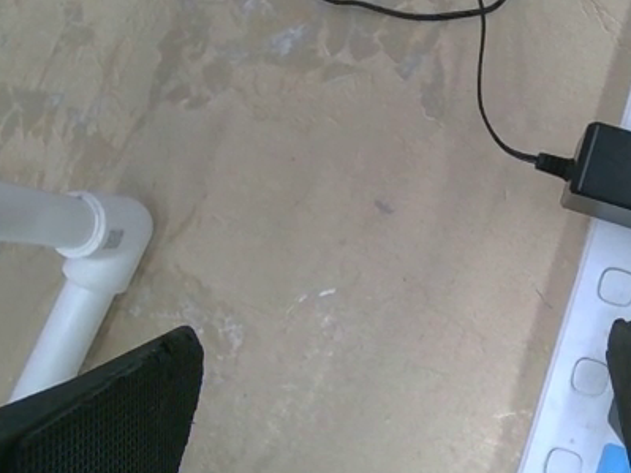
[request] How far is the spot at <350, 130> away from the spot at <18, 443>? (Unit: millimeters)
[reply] ~287 mm
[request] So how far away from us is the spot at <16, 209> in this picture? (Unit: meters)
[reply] ~0.310 m
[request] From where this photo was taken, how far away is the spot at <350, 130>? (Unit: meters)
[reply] ~0.365 m
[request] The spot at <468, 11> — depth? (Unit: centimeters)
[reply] ~34.1 cm
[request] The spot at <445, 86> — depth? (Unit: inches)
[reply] ~13.7 in
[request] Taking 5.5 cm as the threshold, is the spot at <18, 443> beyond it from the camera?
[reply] Yes
